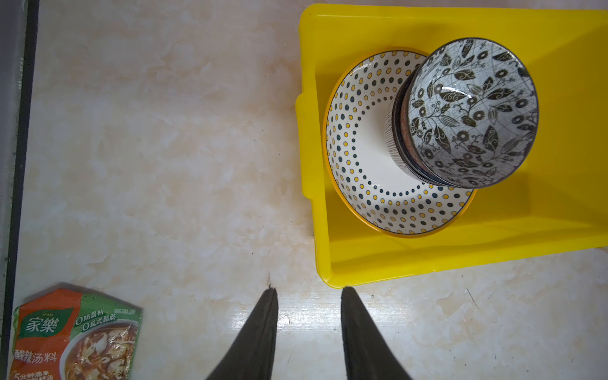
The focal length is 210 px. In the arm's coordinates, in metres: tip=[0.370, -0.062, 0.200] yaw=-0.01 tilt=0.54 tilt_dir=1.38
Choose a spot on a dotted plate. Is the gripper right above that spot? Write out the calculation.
Dotted plate: at (406, 207)
Spot straight below the gripper: (289, 232)
Offset right in the picture ≈ 0.144 m
Offset up in the picture ≈ 0.031 m
Picture right, in the arm's axes = (cos(yaw), sin(yaw)) = (cos(-0.01), sin(-0.01)) = (1.000, -0.010)
Picture up, in the arm's axes = (-sin(yaw), cos(yaw)) = (0.010, 1.000)
Move = offset right × picture right + offset up × picture up = 0.144 × (1.000, -0.010) + 0.031 × (0.010, 1.000) = (0.144, 0.030) m
New position = tip + move = (0.370, -0.062) + (0.144, 0.030) = (0.514, -0.032) m
Distance to move = √(0.144² + 0.030²) = 0.147 m
Lined up (within 0.02 m)? 0.147 ≥ 0.02, so no
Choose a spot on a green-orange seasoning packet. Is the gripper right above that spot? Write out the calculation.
Green-orange seasoning packet: at (74, 329)
Spot straight below the gripper: (289, 232)
Offset right in the picture ≈ -0.239 m
Offset up in the picture ≈ -0.092 m
Picture right, in the arm's axes = (cos(yaw), sin(yaw)) = (cos(-0.01), sin(-0.01)) = (1.000, -0.010)
Picture up, in the arm's axes = (-sin(yaw), cos(yaw)) = (0.010, 1.000)
Move = offset right × picture right + offset up × picture up = -0.239 × (1.000, -0.010) + (-0.092) × (0.010, 1.000) = (-0.240, -0.090) m
New position = tip + move = (0.370, -0.062) + (-0.240, -0.090) = (0.130, -0.152) m
Distance to move = √((-0.240)² + (-0.090)²) = 0.256 m
Lined up (within 0.02 m)? 0.256 ≥ 0.02, so no
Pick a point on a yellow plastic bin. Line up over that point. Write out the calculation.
Yellow plastic bin: at (541, 212)
Spot straight below the gripper: (289, 232)
Offset right in the picture ≈ 0.373 m
Offset up in the picture ≈ 0.020 m
Picture right, in the arm's axes = (cos(yaw), sin(yaw)) = (cos(-0.01), sin(-0.01)) = (1.000, -0.010)
Picture up, in the arm's axes = (-sin(yaw), cos(yaw)) = (0.010, 1.000)
Move = offset right × picture right + offset up × picture up = 0.373 × (1.000, -0.010) + 0.020 × (0.010, 1.000) = (0.373, 0.016) m
New position = tip + move = (0.370, -0.062) + (0.373, 0.016) = (0.743, -0.046) m
Distance to move = √(0.373² + 0.016²) = 0.373 m
Already lined up (within 0.02 m)? 0.373 ≥ 0.02, so no
